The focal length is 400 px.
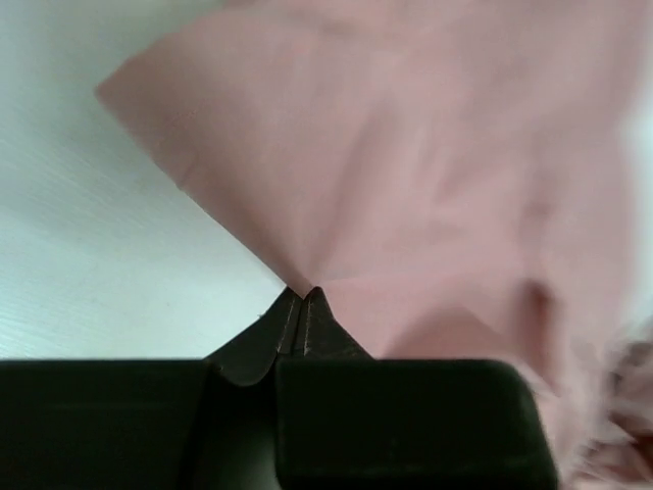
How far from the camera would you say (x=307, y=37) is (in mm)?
164

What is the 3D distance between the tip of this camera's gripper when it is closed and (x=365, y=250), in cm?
10.4

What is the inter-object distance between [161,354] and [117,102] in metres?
0.169

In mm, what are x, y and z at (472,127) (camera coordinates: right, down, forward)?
(86, -68, 222)

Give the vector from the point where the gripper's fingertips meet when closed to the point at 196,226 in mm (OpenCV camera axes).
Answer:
(-58, -29, 58)

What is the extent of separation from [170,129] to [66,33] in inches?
1.89

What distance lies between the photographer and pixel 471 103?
21.1cm

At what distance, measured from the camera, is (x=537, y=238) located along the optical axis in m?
0.297

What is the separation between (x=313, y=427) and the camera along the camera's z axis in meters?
0.031

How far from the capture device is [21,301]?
0.215 metres

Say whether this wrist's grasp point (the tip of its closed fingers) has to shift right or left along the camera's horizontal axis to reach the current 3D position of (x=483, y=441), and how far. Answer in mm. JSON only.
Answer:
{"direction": "right", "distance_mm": 18}

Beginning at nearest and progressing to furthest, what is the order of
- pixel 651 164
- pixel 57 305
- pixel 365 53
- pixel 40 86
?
pixel 40 86 < pixel 365 53 < pixel 57 305 < pixel 651 164

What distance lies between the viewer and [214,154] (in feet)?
0.609

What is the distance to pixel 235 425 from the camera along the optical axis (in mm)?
50

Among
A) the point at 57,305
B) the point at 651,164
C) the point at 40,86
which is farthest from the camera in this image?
the point at 651,164

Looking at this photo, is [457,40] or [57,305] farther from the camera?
[57,305]

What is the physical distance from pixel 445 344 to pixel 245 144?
0.765ft

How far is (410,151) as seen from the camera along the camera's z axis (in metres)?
0.218

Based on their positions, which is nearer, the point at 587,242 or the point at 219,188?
the point at 219,188

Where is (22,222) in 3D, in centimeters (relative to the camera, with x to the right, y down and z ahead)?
(-13.9, -1.3, 18.6)

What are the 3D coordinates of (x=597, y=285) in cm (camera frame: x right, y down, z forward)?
(23.3, 3.0, 33.2)

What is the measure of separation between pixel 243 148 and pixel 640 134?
0.842 ft

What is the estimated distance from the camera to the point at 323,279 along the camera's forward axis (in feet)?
0.822

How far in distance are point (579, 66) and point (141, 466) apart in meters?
0.274

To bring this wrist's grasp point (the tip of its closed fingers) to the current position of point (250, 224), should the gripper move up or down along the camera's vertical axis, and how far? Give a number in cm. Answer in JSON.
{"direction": "up", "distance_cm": 3.0}

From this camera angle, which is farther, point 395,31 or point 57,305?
point 57,305

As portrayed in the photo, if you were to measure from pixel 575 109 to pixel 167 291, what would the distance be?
0.266 metres
